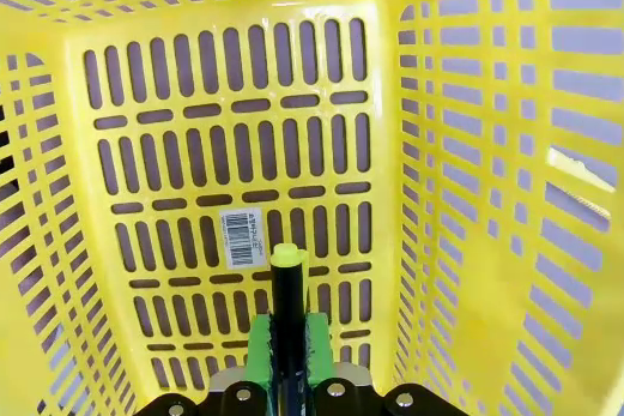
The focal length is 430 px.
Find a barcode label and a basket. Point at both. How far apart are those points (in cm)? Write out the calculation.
Barcode label: pixel (243, 236), depth ≈ 26.3 cm
Basket: pixel (492, 157), depth ≈ 14.7 cm
Offset across the image ≈ 10.6 cm
Depth offset = 26.3 - 14.7 = 11.6 cm
Total distance = √(offset across the image² + depth offset²) = √(10.6² + 11.6²) = 15.7 cm
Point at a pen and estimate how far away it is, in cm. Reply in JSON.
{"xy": [288, 290], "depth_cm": 14.1}
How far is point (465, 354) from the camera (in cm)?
18.2
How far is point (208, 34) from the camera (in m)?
0.222
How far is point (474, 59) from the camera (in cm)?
14.7
